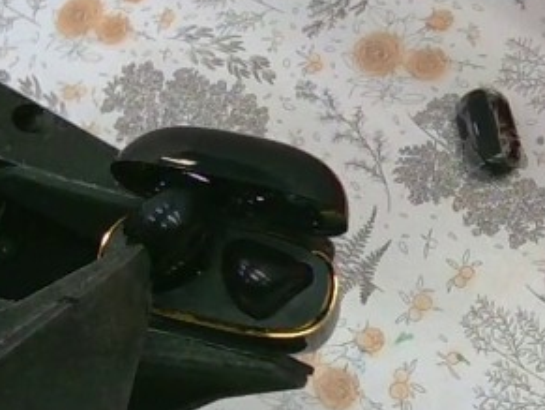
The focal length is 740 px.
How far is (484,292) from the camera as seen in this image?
490mm

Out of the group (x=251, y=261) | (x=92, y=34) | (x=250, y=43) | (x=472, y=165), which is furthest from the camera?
(x=92, y=34)

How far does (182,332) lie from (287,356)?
0.024 metres

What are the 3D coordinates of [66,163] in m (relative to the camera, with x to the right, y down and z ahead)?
(-0.049, -0.010, 0.185)

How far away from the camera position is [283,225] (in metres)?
0.165

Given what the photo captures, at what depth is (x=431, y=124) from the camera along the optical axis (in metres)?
0.538

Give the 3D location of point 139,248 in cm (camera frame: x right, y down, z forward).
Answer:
(-2.5, 0.8, 14.7)

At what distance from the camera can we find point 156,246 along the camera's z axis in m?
0.164

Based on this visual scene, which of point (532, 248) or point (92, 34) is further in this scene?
point (92, 34)

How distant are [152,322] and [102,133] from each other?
48.0cm

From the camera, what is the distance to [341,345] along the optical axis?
1.674 feet

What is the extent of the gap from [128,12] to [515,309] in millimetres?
415

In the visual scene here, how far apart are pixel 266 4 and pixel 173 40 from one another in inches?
3.37

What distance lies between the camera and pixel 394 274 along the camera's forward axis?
20.20 inches

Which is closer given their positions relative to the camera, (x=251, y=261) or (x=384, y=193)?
(x=251, y=261)

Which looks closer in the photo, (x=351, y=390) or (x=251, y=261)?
(x=251, y=261)

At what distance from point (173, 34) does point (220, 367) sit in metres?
0.509

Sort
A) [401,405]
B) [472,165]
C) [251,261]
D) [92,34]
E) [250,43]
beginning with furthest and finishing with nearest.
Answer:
[92,34]
[250,43]
[472,165]
[401,405]
[251,261]

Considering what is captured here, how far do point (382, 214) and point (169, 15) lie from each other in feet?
0.872

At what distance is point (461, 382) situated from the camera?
0.477m

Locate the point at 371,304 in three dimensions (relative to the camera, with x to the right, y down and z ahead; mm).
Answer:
(70, 69, 512)

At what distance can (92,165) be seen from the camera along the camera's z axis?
185mm

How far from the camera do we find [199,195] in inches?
6.52
